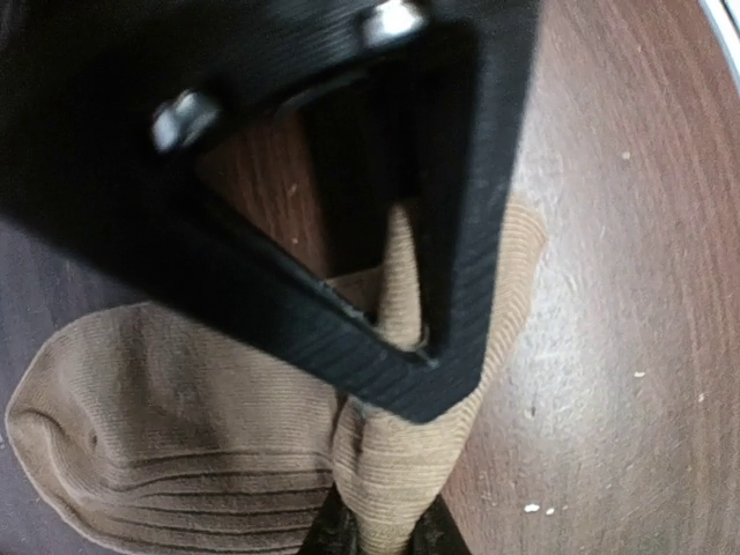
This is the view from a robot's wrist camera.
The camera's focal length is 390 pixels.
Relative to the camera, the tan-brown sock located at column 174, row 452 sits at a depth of 9.4 cm.
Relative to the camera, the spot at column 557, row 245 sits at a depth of 9.5 cm.
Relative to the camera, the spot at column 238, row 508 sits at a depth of 9.5 cm.
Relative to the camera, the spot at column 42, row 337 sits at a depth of 9.5 cm.
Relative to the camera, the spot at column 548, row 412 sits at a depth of 9.7 cm.
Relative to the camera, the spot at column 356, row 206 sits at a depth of 9.4 cm.
